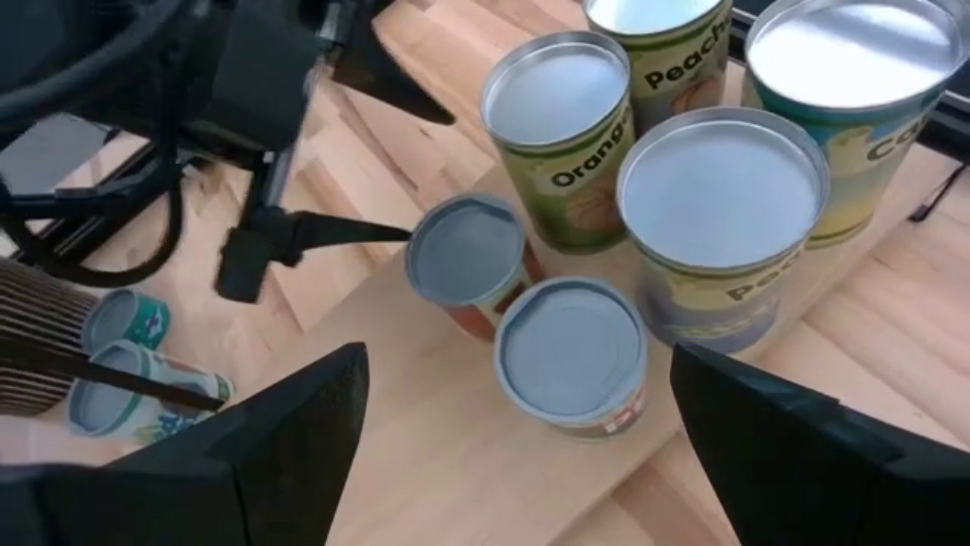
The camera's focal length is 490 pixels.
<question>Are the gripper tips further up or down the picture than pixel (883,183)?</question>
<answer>Down</answer>
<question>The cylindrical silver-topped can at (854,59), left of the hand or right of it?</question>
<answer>Right</answer>
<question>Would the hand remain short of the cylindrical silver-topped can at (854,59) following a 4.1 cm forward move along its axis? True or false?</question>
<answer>True</answer>
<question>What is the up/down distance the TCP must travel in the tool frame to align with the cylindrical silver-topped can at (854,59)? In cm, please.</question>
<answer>Up 6.7 cm</answer>
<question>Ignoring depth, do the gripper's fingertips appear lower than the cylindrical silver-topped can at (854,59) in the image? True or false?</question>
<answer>True</answer>
